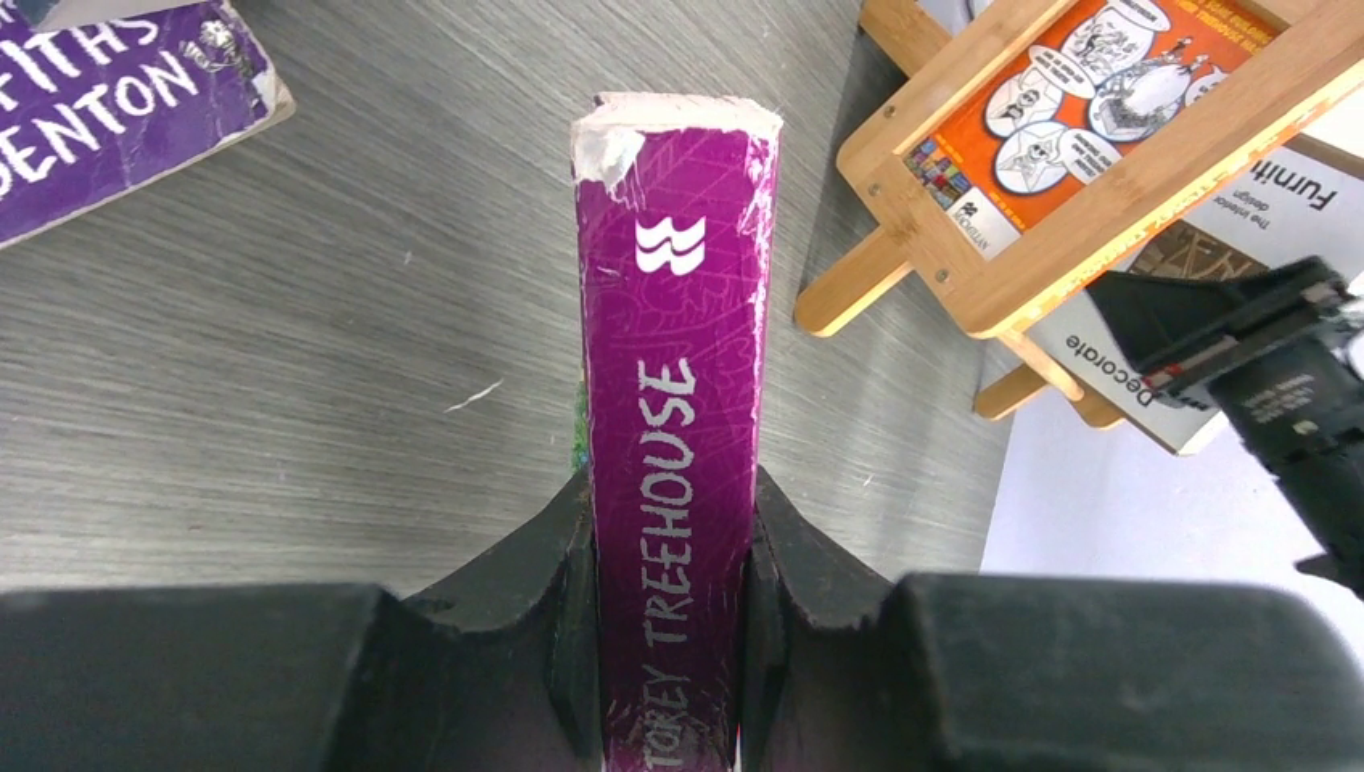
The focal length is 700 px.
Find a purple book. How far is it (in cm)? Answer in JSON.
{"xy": [674, 153], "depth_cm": 7.6}
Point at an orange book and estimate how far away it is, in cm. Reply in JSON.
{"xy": [1125, 63], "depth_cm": 33.0}
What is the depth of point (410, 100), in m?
0.225
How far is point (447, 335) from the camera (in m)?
0.247
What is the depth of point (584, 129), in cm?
7.6
